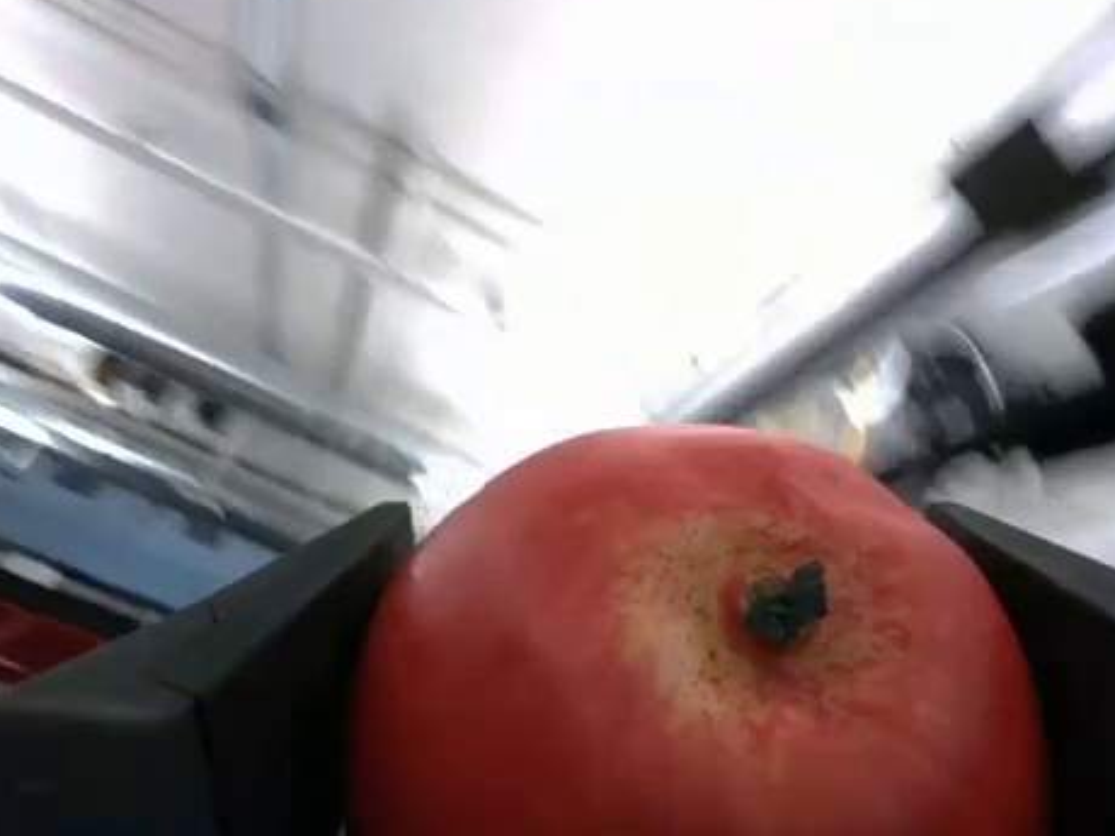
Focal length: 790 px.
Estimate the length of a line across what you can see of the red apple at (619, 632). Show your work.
Actual size: about 6.5 cm
Edge pixels: (372, 632), (1011, 632)
Size in the image = 1011 - 372 = 639 px
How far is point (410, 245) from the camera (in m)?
3.281
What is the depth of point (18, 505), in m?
4.927
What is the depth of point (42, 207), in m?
3.903
